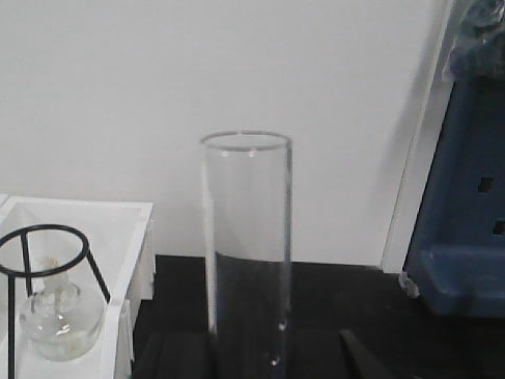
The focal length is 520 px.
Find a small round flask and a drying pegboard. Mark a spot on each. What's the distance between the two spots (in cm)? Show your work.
Small round flask: pixel (60, 316), depth ≈ 48.5 cm
Drying pegboard: pixel (482, 260), depth ≈ 62.2 cm
Difference across the image ≈ 45.6 cm
Depth difference = 62.2 - 48.5 = 13.7 cm
Total distance = √(difference across the image² + depth difference²) = √(45.6² + 13.7²) = 47.6 cm
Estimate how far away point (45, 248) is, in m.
0.496
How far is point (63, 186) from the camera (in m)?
0.630
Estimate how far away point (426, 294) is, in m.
0.600
